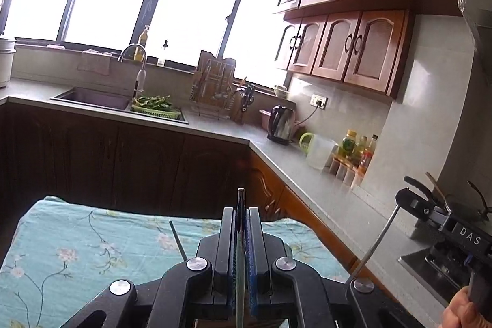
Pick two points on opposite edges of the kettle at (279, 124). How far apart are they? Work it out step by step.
Physical span ≈ 16.2 cm
Edge pixels: (269, 121), (294, 128)
Apparent span = √((294 − 269)² + (128 − 121)²) = 26 px
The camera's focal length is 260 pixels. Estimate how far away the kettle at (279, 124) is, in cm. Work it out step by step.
Depth = focal length × physical span ÷ apparent span = 260 × 16.2 ÷ 26 = 162.0 cm
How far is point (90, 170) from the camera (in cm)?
115.0
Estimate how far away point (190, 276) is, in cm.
6.9
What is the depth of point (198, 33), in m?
1.674
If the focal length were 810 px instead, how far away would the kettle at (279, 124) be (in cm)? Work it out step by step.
Depth = focal length × physical span ÷ apparent span = 810 × 16.2 ÷ 26 = 504.7 cm
